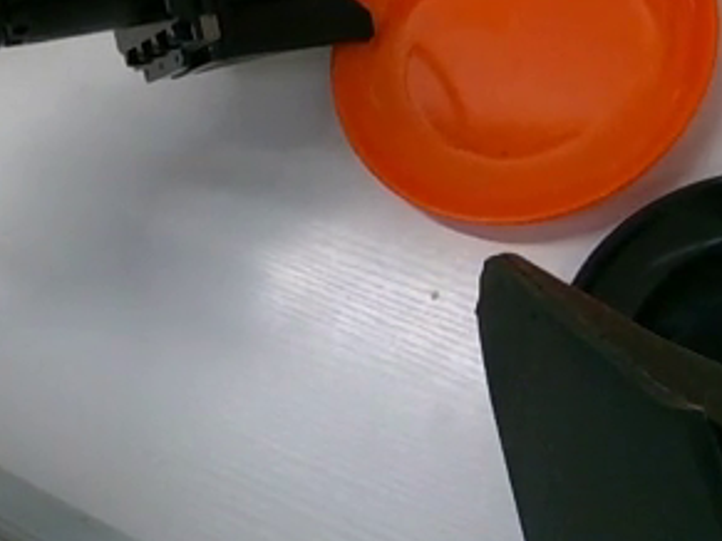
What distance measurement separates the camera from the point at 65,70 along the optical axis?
47.7 centimetres

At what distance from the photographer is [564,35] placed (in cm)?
39.7

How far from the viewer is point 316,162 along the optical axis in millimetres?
423

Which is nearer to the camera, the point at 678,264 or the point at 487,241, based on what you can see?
the point at 678,264

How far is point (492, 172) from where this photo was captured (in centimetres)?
39.2

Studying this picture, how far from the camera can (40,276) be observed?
45.6cm

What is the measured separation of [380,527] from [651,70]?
0.20 meters

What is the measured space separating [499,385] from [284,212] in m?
0.28

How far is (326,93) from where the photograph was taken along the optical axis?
0.43 metres

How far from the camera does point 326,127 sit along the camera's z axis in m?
0.42

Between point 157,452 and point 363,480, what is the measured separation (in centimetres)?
9.2

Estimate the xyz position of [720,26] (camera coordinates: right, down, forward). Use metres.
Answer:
(0.136, -0.094, 0.382)

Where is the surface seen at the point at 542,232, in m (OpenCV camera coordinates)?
(0.068, -0.016, 0.387)

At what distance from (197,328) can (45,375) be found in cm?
8.0

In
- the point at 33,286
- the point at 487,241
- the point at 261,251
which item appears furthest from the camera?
the point at 33,286

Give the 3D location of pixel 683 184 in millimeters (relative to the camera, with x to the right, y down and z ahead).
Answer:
(117, -32, 373)

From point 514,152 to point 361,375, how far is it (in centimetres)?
10.7

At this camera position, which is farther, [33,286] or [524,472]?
[33,286]

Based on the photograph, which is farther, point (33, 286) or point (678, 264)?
point (33, 286)

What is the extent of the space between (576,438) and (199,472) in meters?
0.32

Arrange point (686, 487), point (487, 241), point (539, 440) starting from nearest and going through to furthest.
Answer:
point (686, 487), point (539, 440), point (487, 241)

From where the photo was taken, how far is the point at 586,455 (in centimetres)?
11.1

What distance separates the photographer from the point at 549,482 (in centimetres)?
12.5
